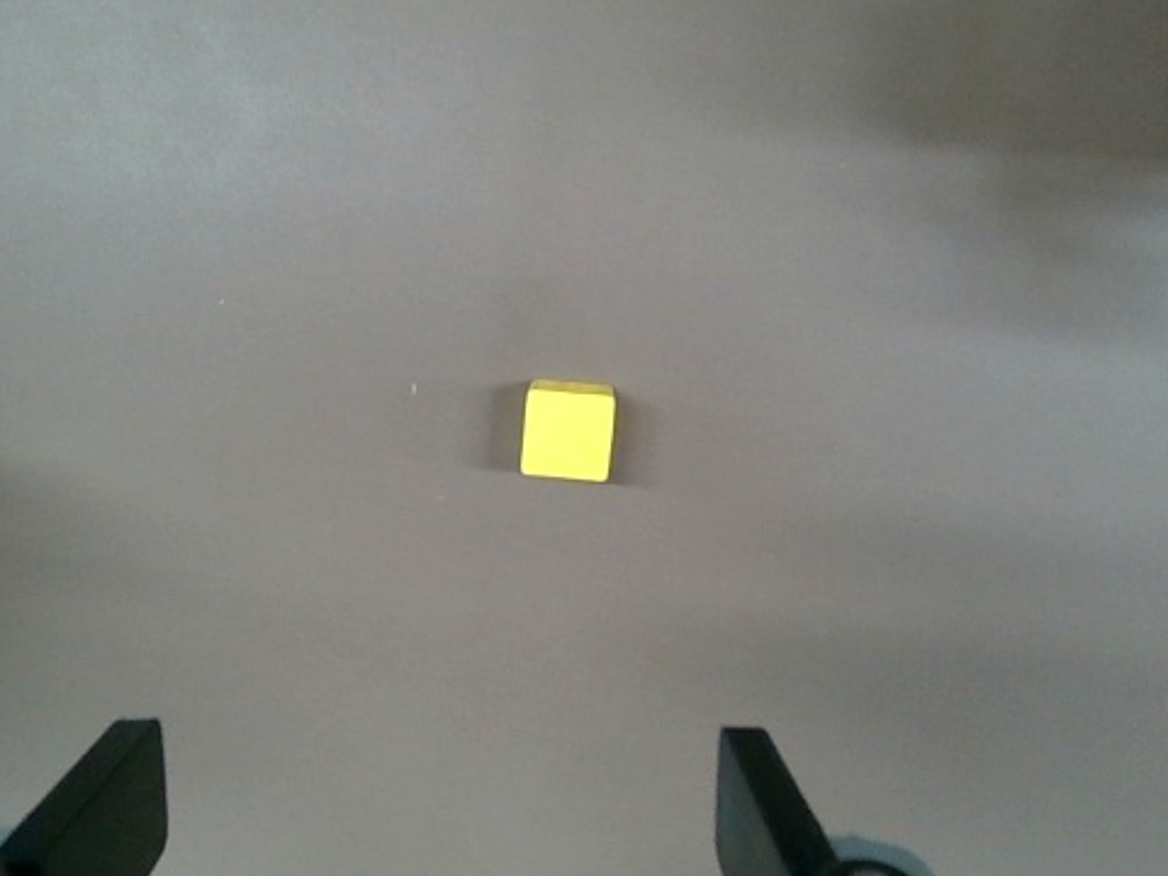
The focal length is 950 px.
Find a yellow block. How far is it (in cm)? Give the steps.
Pixel: (568, 417)
Endpoints: (564, 479), (573, 382)
Span in the image = √((573 − 564)² + (479 − 382)²) = 97 px
True span ≈ 5.5 cm
Depth = focal length × true span / span in the image = 950 × 5.5 / 97 = 53.9 cm
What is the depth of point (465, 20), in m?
0.552
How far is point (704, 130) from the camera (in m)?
0.552
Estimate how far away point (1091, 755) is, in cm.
59.2
